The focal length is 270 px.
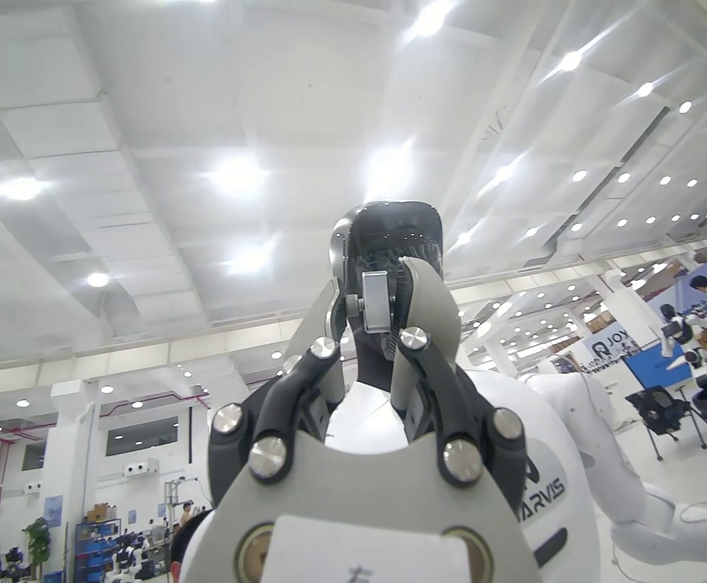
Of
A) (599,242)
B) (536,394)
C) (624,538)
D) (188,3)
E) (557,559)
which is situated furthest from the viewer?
(599,242)

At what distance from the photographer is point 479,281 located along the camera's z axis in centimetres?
592.1

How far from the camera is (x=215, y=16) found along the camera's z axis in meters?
2.326

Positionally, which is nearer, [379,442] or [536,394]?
[379,442]

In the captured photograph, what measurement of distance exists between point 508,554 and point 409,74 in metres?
3.946

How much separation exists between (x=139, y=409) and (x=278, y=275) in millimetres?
4793

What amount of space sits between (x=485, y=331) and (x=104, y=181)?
7.701 meters

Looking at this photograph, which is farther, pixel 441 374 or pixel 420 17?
pixel 420 17

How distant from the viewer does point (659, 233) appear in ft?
20.516

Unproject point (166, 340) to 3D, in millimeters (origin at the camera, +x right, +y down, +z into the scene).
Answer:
(-3615, 1111, 4511)

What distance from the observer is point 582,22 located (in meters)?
2.965

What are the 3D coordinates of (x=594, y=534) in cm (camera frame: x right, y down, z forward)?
(23.4, 26.7, 24.7)

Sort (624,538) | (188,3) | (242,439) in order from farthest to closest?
(188,3), (624,538), (242,439)

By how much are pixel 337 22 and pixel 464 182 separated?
2.727 metres

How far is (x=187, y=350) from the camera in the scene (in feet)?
14.626

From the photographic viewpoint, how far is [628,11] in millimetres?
2902

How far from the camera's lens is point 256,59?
265.5 cm

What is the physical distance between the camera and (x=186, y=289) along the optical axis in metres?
4.258

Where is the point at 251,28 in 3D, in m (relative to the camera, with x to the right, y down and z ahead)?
(-1.178, -2.520, 2.469)

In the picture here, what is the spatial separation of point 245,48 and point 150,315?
4413mm

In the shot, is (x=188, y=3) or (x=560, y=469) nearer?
(x=560, y=469)

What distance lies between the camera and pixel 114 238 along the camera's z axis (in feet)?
11.202

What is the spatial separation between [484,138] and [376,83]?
1.761 meters
